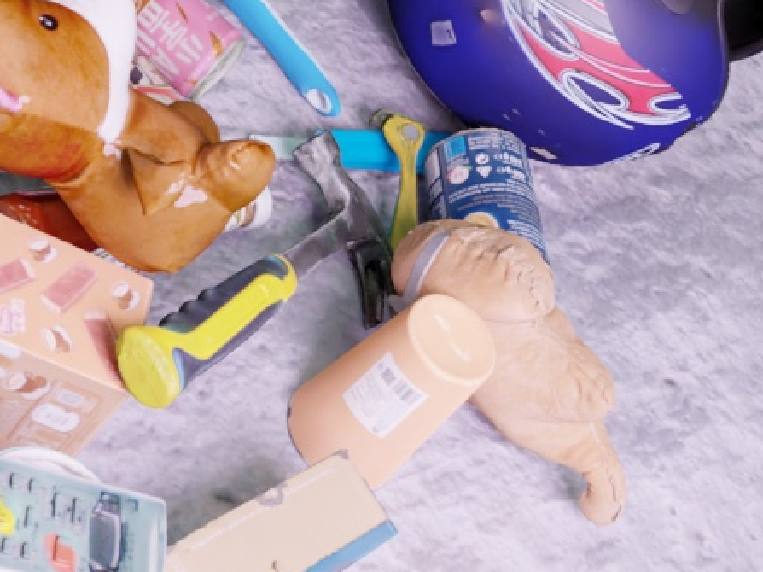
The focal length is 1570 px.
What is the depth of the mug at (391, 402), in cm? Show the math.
Edges: (310, 465), (468, 307)
Real size parallel to the image plane: about 13.1 cm
Apparent size = sqrt((468 - 310)^2 + (465 - 307)^2) = 223 px
Distance from the camera = focal length * real size / apparent size = 1570 * 13.1 / 223 = 92.2 cm
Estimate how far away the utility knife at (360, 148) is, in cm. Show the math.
Edges: (247, 135), (449, 135)
Real size parallel to the image plane: about 14.1 cm
Apparent size = 449 - 247 = 202 px
Distance from the camera = focal length * real size / apparent size = 1570 * 14.1 / 202 = 109.6 cm
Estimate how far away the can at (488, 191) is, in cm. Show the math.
Edges: (435, 144), (543, 256)
Real size parallel to the image plane: about 10.7 cm
Apparent size = sqrt((543 - 435)^2 + (256 - 144)^2) = 156 px
Distance from the camera = focal length * real size / apparent size = 1570 * 10.7 / 156 = 107.7 cm
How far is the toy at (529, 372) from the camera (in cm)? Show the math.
Edges: (422, 222), (619, 515)
Real size parallel to the image plane: about 22.0 cm
Apparent size = sqrt((619 - 422)^2 + (515 - 222)^2) = 353 px
Distance from the camera = focal length * real size / apparent size = 1570 * 22.0 / 353 = 97.8 cm
